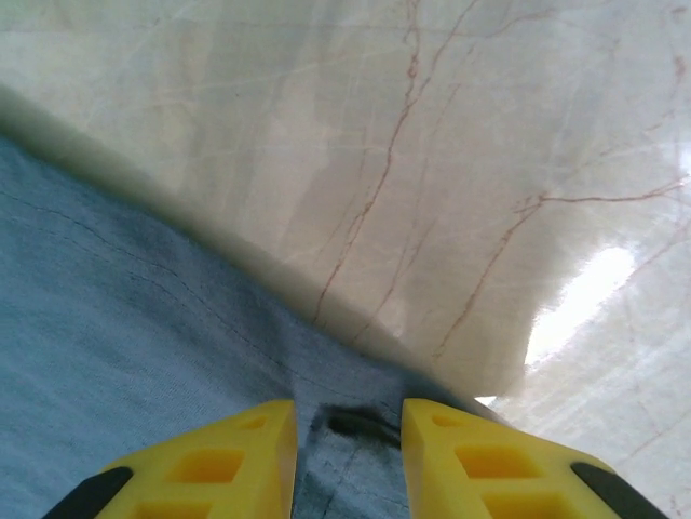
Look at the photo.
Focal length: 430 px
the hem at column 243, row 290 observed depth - 0.087 meters
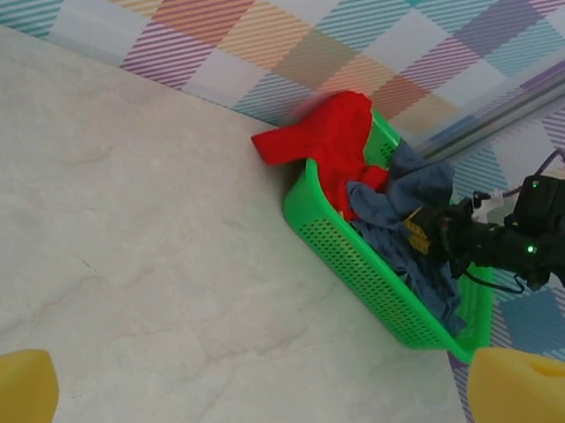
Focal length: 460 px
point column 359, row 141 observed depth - 0.698 meters
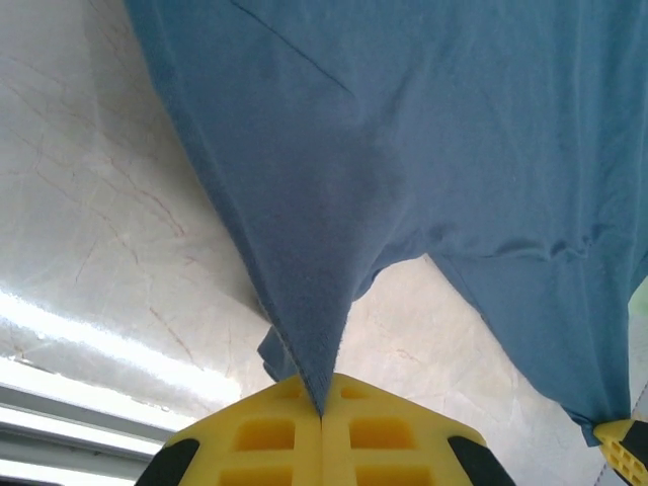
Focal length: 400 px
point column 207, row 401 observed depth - 0.207 meters
